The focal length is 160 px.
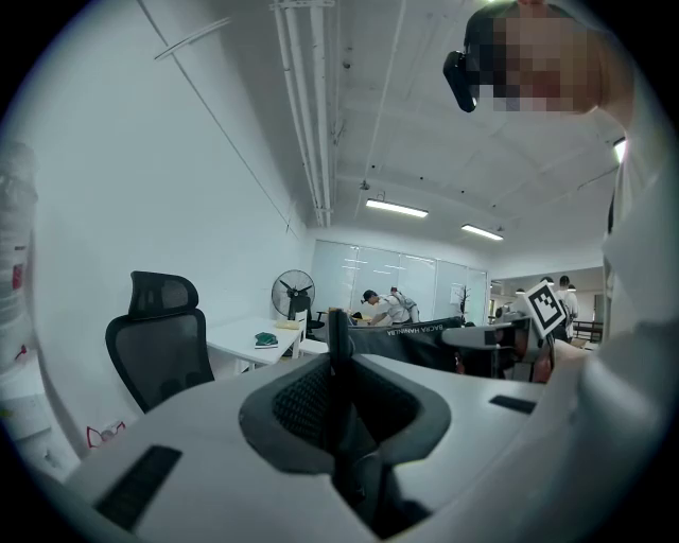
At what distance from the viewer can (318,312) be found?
3.702m

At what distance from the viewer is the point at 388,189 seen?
3315mm

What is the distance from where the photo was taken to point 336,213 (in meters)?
4.158

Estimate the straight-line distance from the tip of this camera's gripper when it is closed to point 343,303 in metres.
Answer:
3.881

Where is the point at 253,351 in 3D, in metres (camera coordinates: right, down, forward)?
(-0.524, 0.479, 0.854)

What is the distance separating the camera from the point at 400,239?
4.140 meters

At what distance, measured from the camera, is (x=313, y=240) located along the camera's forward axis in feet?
13.371

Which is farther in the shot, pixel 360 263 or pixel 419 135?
pixel 360 263

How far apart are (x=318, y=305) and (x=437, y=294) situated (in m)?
3.242

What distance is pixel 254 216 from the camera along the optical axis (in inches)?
61.28

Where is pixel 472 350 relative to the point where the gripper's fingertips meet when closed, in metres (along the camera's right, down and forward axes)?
(0.167, 0.048, 0.052)

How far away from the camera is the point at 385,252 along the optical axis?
4092mm

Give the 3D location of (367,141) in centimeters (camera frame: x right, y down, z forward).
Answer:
(52.4, -242.0, 242.6)

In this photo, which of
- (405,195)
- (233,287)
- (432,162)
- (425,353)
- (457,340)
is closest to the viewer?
(457,340)

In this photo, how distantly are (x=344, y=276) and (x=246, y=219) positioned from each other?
2858 mm

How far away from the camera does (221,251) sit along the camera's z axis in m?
1.135

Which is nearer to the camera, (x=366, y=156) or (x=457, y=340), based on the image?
(x=457, y=340)

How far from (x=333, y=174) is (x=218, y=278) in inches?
100.91

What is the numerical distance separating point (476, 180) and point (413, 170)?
4.872 ft

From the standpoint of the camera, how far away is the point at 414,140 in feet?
7.153

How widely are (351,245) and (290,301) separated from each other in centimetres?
218.2

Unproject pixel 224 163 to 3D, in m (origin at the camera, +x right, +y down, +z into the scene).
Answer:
(-0.870, -0.834, 0.921)

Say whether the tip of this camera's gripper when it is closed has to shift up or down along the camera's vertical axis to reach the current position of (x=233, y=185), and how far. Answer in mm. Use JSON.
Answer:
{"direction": "up", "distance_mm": 798}

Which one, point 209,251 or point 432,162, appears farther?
point 432,162

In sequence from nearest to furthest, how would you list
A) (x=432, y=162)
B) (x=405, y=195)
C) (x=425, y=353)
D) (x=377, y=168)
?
1. (x=425, y=353)
2. (x=432, y=162)
3. (x=377, y=168)
4. (x=405, y=195)

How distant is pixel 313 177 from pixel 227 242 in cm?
159.6

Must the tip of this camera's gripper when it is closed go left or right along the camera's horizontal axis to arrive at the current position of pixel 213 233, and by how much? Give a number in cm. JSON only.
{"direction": "left", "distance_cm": 95.1}
